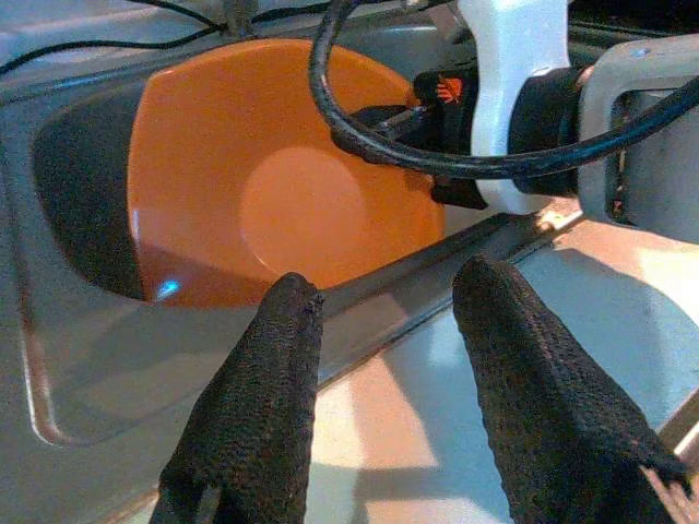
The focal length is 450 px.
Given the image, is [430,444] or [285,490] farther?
[430,444]

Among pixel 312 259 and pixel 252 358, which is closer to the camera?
pixel 252 358

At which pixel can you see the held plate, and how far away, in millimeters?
[274,197], 261 millimeters

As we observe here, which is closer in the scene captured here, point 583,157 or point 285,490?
point 285,490

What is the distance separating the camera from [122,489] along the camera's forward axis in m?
0.120

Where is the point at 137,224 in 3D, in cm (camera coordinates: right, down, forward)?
(-11.6, -2.1, 23.6)

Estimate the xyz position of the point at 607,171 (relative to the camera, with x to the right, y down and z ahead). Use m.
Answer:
(0.081, -0.029, 0.138)

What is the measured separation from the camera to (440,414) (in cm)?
14.3

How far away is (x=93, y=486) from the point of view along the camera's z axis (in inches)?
4.77

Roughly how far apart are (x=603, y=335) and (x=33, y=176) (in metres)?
0.333

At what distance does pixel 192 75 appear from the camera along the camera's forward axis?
0.734 feet

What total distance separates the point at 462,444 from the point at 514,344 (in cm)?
7.5

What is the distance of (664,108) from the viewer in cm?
11.2

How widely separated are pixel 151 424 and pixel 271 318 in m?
0.084

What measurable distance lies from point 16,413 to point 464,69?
0.198m

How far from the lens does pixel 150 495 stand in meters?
0.119

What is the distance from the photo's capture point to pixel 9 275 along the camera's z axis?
0.195 metres

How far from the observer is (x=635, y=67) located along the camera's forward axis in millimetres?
125
